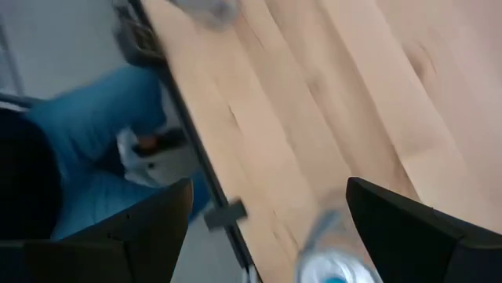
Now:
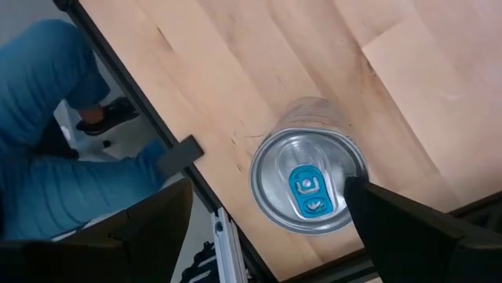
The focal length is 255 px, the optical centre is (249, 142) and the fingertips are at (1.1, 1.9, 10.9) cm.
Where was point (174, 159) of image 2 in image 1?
[221, 217]
